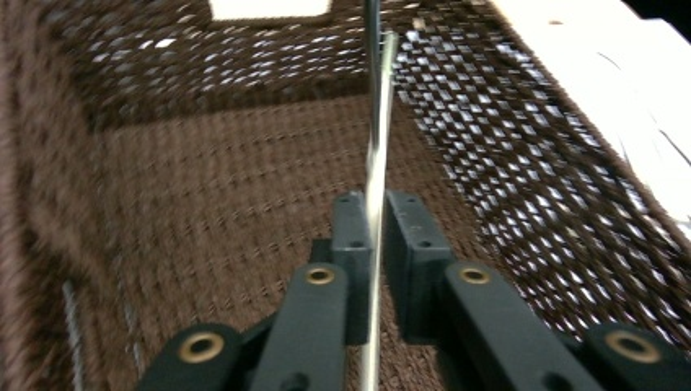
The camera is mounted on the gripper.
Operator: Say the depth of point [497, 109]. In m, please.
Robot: Looks like 0.245 meters.
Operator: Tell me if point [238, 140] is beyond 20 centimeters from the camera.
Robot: yep
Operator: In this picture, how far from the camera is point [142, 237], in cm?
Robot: I'd say 21.3 centimeters.
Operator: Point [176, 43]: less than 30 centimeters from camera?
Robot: yep
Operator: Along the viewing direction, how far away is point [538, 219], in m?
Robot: Depth: 0.236 meters.
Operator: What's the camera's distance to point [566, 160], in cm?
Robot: About 21.1 centimeters.
